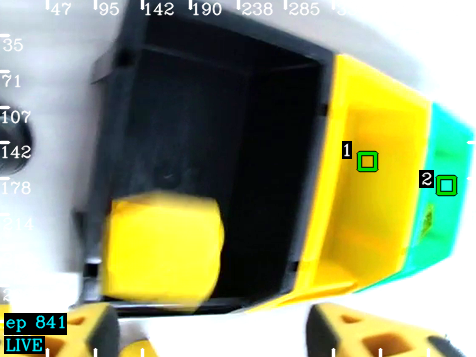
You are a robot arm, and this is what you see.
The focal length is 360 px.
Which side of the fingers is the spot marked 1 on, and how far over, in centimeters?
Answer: 14.3 cm to the right.
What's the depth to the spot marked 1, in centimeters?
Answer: Around 28.6 cm.
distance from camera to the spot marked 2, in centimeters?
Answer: Around 31.0 cm.
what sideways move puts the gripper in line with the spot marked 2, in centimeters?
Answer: 26.2 cm to the right.
